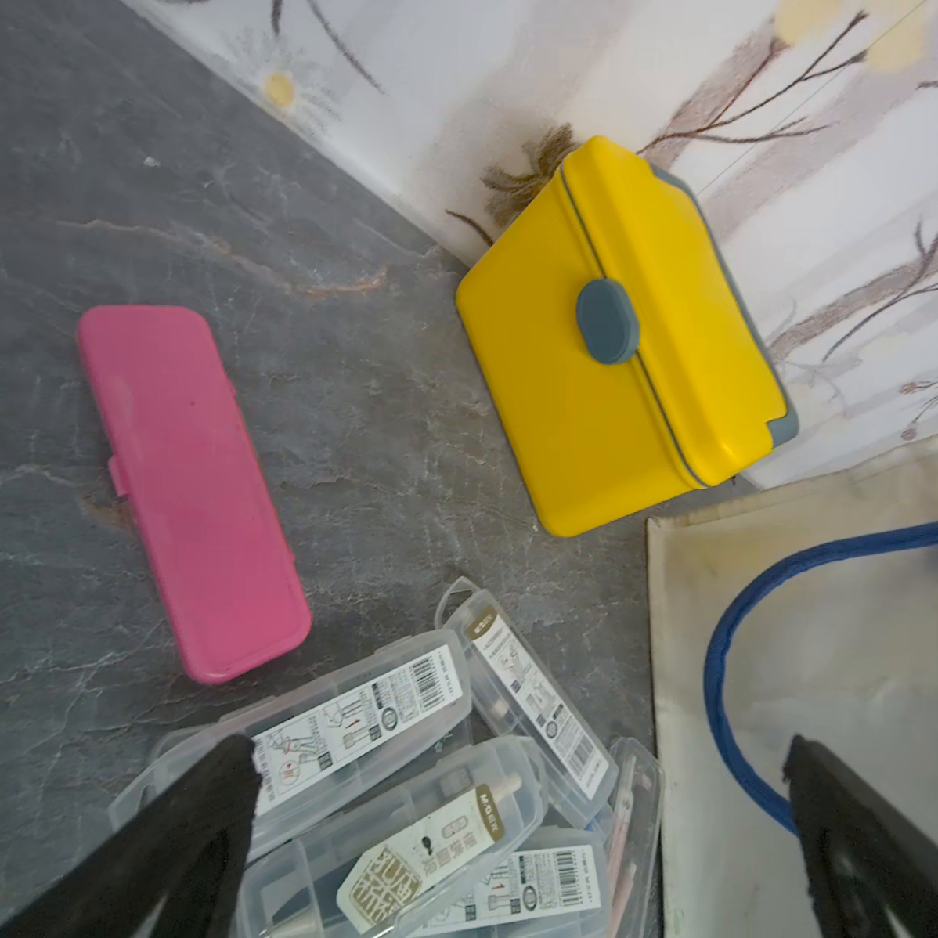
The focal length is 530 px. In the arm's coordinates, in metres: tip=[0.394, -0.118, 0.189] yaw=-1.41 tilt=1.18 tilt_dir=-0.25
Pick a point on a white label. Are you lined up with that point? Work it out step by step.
White label: pixel (313, 744)
Where the gripper would land, going straight down: (213, 783)
Error right in the picture ≈ 0.019 m
Error up in the picture ≈ 0.011 m
Picture right, in the arm's axes = (cos(yaw), sin(yaw)) = (cos(-1.41), sin(-1.41)) = (0.160, -0.987)
Picture up, in the arm's axes = (-sin(yaw), cos(yaw)) = (0.987, 0.160)
Move = error right · picture right + error up · picture up = 0.019 · (0.160, -0.987) + 0.011 · (0.987, 0.160) = (0.014, -0.017) m
Target = tip + move = (0.394, -0.118) + (0.014, -0.017) = (0.408, -0.135) m
Distance to move = √(0.014² + (-0.017)²) = 0.022 m
Lined up (within 0.02 m)? 0.022 ≥ 0.02, so no
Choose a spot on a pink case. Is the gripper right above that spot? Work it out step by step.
Pink case: pixel (182, 466)
Where the gripper would land, going straight down: (213, 783)
Error right in the picture ≈ -0.047 m
Error up in the picture ≈ 0.107 m
Picture right, in the arm's axes = (cos(yaw), sin(yaw)) = (cos(-1.41), sin(-1.41)) = (0.160, -0.987)
Picture up, in the arm's axes = (-sin(yaw), cos(yaw)) = (0.987, 0.160)
Move = error right · picture right + error up · picture up = -0.047 · (0.160, -0.987) + 0.107 · (0.987, 0.160) = (0.098, 0.064) m
Target = tip + move = (0.394, -0.118) + (0.098, 0.064) = (0.492, -0.054) m
Distance to move = √(0.098² + 0.064²) = 0.117 m
Lined up (within 0.02 m)? 0.117 ≥ 0.02, so no
